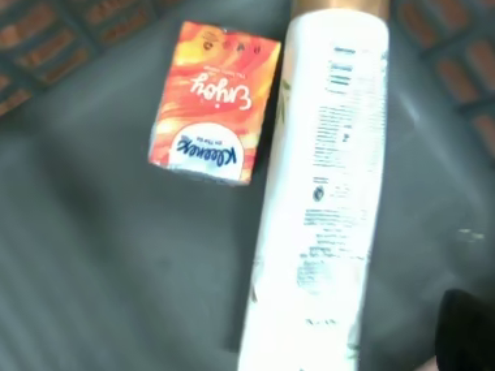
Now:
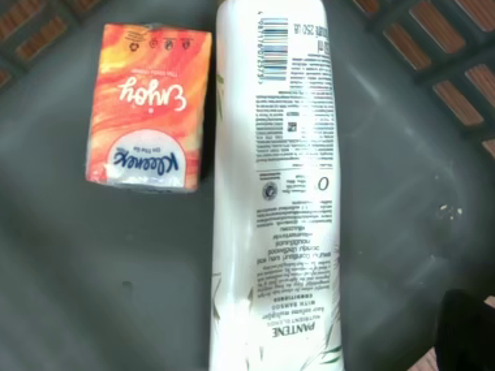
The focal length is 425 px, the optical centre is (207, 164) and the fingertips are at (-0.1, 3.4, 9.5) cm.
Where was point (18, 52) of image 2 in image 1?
[102, 36]
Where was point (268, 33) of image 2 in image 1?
[338, 50]
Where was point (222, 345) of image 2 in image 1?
[256, 328]
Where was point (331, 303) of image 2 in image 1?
[358, 303]
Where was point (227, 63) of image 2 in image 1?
[295, 72]
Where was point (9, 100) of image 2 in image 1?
[82, 78]
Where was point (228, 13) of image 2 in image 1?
[301, 27]
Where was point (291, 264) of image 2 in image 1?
[327, 263]
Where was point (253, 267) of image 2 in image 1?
[295, 260]
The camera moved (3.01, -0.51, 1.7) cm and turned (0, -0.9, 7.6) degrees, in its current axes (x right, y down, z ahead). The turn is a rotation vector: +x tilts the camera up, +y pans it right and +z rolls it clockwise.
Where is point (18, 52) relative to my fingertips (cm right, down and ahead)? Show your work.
In image 1: (102, 36)
Lens distortion: small
Corrected for the turn = (102, 36) rotated by (0, 0.9, -7.6) degrees = (93, 51)
Shift in x = 93 - 18 = 75 px
Pixels from centre = 93 - 207 = -114 px
Depth = (focal length · move right - pixels from centre · move ahead) / shift = (425 · 3.01 - (-114) · 1.7) / 75 = (1279.25 - (-193.8)) / 75 = 1473.05 / 75 = 19.6 cm
Right of the camera = (x - centre x) · depth / focal length = (18 - 207) · 19.6 / 425 = -8.7 cm
Down from the camera = (y - centre y) · depth / focal length = (52 - 164) · 19.6 / 425 = -5.2 cm
Offset = (right, down, depth) - fingertips = (-8.7, -5.2, 19.6) - (-0.1, 3.4, 9.5) = (-8.6, -8.6, 10.1) cm
Would closing now pinch that exact spot? no
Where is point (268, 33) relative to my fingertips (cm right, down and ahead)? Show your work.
In image 1: (338, 50)
Lens distortion: small
Corrected for the turn = (338, 50) rotated by (0, 0.9, -7.6) degrees = (329, 33)
Shift in x = 329 - 268 = 61 px
Pixels from centre = 329 - 207 = 122 px
Depth = (focal length · move right - pixels from centre · move ahead) / shift = (425 · 3.01 - 122 · 1.7) / 61 = (1279.25 - 207.4) / 61 = 1071.85 / 61 = 17.6 cm
Right of the camera = (x - centre x) · depth / focal length = (268 - 207) · 17.6 / 425 = 2.5 cm
Down from the camera = (y - centre y) · depth / focal length = (33 - 164) · 17.6 / 425 = -5.4 cm
Offset = (right, down, depth) - fingertips = (2.5, -5.4, 17.6) - (-0.1, 3.4, 9.5) = (2.6, -8.8, 8.1) cm
Would closing now pinch that exact spot? no
